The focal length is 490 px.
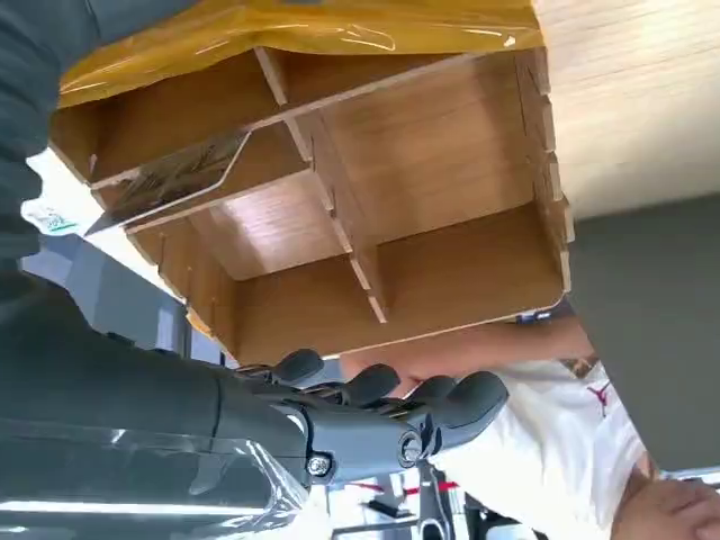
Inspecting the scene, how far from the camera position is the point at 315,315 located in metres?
0.296

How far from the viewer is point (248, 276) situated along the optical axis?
31.7 centimetres

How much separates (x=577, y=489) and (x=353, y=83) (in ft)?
2.149

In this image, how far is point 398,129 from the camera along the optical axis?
248 mm

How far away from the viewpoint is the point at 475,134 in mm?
253

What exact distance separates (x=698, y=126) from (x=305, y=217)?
344 mm

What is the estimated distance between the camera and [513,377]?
68.5 cm

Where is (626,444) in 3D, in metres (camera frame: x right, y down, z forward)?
(0.393, 0.259, 0.709)

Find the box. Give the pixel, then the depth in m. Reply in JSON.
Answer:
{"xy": [448, 170], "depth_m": 0.268}

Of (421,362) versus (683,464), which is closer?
(683,464)

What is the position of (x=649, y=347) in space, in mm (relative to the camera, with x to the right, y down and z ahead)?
(206, 55, 343)

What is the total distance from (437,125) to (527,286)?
3.91 inches

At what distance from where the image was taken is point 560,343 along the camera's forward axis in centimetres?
68.7

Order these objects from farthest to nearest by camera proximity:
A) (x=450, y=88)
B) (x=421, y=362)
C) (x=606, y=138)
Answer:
(x=421, y=362) → (x=606, y=138) → (x=450, y=88)

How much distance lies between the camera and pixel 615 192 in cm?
45.6

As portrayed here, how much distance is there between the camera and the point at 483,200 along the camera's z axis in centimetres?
28.4

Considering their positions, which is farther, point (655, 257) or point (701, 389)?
point (655, 257)

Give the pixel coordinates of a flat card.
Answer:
[171, 179]

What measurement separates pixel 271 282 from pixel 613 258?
1.014ft
